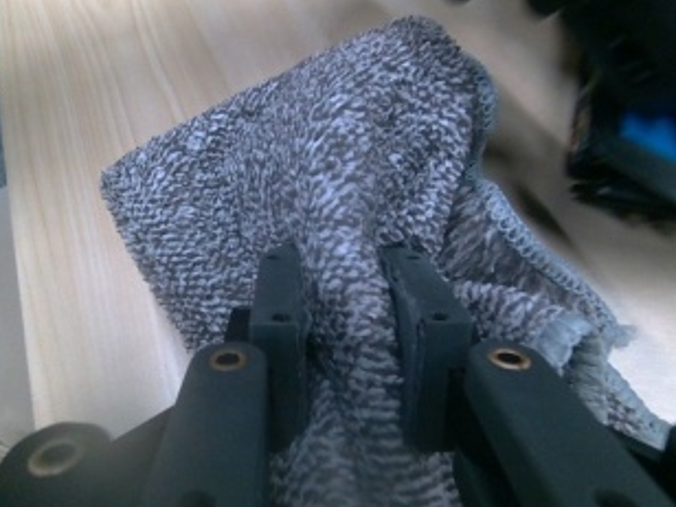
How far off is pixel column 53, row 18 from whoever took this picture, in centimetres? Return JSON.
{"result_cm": 24.9}
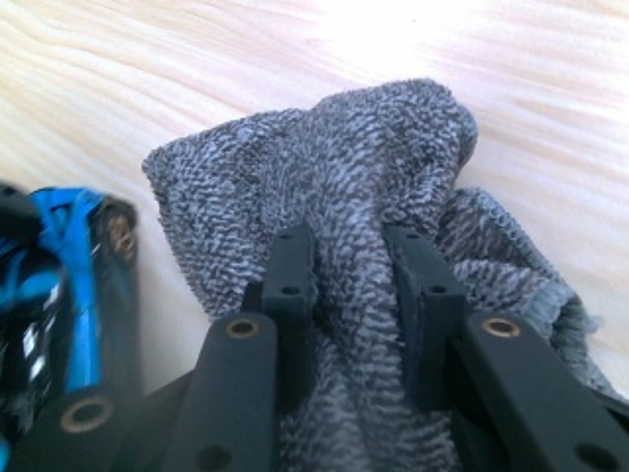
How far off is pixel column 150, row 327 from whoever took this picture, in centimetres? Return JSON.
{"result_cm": 15.0}
